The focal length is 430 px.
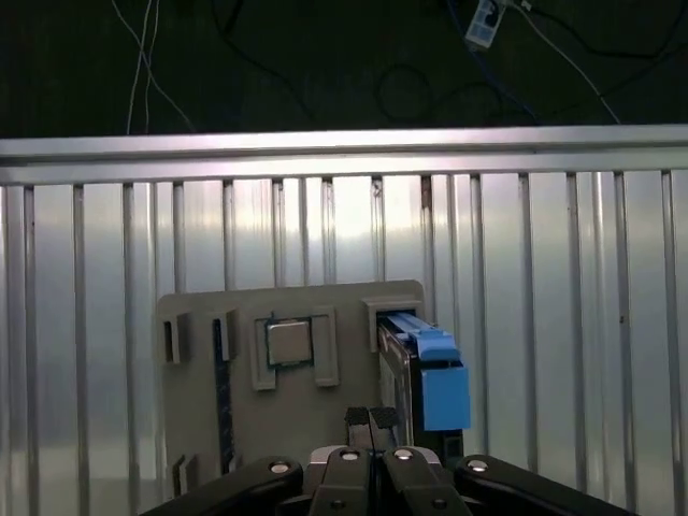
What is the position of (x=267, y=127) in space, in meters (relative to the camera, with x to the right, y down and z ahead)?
(-0.204, -0.373, 1.173)

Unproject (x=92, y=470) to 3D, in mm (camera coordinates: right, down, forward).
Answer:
(-198, 165, 336)

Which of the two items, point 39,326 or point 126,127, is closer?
point 39,326

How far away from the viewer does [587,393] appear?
344 mm

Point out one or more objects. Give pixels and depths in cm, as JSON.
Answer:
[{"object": "grey plastic fixture tray", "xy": [290, 431], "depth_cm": 33.0}, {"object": "ribbed aluminium worktop", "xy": [536, 324], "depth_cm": 34.5}]

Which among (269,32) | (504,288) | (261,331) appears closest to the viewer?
(261,331)

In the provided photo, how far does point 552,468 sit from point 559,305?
0.431 feet

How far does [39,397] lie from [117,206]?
16.4 centimetres

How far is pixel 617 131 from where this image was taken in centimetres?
34.5

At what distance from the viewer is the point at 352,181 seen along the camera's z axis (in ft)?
1.134

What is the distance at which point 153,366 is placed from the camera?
1.110 feet

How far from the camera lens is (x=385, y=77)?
1175mm

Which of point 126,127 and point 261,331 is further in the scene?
point 126,127

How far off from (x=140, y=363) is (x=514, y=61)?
1.246 m

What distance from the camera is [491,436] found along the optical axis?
0.342m

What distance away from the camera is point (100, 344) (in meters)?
0.338

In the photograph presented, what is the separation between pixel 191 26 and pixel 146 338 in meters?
1.131

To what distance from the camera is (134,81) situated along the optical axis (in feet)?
3.859
